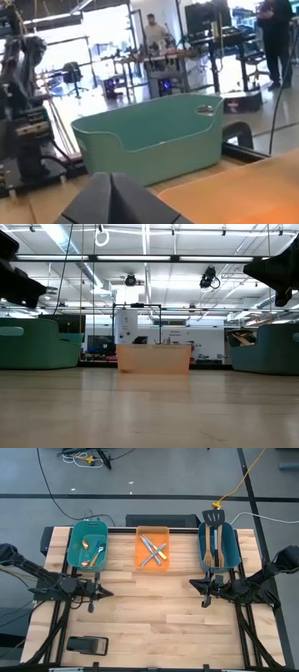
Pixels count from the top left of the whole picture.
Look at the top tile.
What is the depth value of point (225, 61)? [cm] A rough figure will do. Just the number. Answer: 504
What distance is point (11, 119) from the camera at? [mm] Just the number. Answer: 472
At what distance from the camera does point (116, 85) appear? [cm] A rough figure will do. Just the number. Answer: 529
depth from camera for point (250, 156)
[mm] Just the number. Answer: 647
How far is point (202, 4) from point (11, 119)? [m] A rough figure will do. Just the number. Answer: 4.55
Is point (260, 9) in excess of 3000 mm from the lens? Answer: Yes.
